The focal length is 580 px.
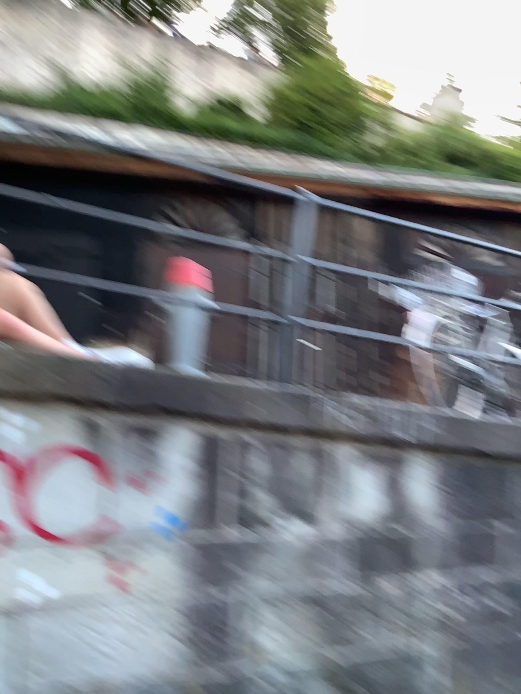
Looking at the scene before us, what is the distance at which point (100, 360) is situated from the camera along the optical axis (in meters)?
2.16

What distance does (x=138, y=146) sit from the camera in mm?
2496

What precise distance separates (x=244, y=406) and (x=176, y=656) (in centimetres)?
96

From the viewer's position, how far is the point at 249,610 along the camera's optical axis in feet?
7.54

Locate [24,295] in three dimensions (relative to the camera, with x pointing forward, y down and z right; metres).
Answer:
(3.06, -0.23, -1.25)

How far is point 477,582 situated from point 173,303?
2.11m

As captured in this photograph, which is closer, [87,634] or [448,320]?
[87,634]

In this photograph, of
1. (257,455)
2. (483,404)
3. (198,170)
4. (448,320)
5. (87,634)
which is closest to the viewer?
(87,634)

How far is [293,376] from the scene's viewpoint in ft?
8.81

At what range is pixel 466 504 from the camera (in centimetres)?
278

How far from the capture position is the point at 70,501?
2090 mm

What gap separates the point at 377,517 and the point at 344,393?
57 cm

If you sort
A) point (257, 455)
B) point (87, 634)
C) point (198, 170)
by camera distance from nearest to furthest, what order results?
point (87, 634)
point (257, 455)
point (198, 170)

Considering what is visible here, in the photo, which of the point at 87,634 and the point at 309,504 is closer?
the point at 87,634

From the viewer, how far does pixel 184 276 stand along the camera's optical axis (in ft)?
11.3

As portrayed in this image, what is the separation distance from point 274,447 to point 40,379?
3.19ft

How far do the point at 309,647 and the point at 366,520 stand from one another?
0.57 m

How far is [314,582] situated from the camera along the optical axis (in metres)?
2.42

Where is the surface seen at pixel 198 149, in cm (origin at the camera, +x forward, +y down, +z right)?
(262, -86, -28)

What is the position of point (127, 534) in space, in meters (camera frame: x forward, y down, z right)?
(2.15, 0.73, -0.49)

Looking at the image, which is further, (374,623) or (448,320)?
(448,320)

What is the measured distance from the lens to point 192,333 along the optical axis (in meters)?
3.39

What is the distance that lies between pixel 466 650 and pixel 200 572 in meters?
1.36
